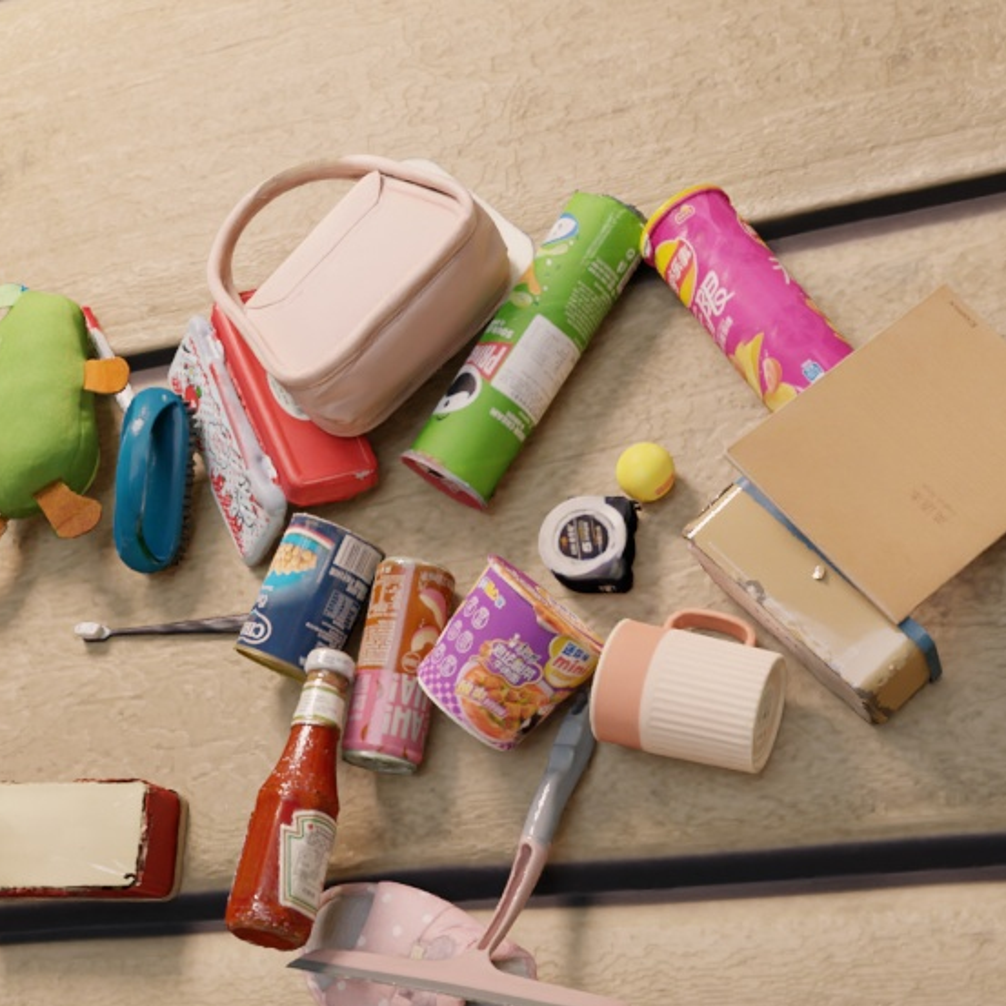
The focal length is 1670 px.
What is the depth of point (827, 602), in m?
1.027
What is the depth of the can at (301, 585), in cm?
120.8
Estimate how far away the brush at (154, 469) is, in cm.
127.7
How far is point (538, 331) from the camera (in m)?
1.164
